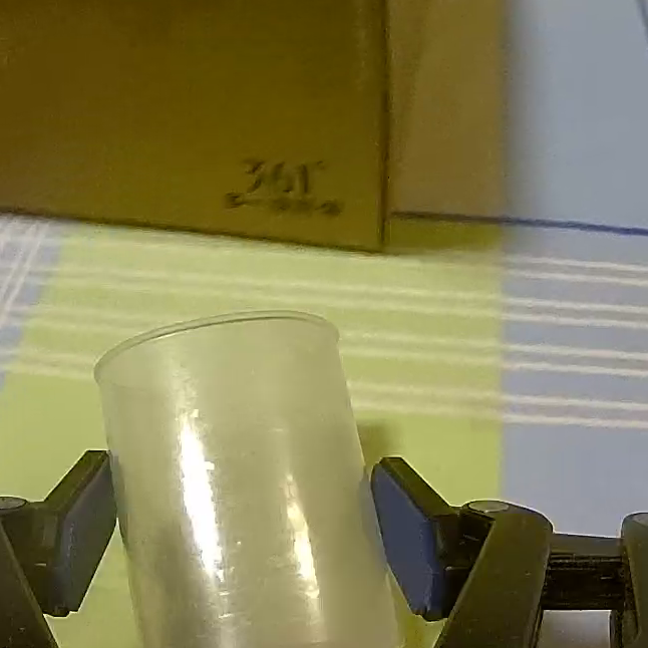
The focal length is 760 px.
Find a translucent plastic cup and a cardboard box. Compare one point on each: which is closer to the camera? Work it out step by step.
Translucent plastic cup: pixel (247, 502), depth ≈ 12.4 cm
Cardboard box: pixel (45, 50), depth ≈ 20.1 cm
Depths: 12.4 < 20.1
Closer: translucent plastic cup
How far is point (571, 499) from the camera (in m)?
0.179
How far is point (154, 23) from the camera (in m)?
0.186
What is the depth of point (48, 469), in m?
0.204
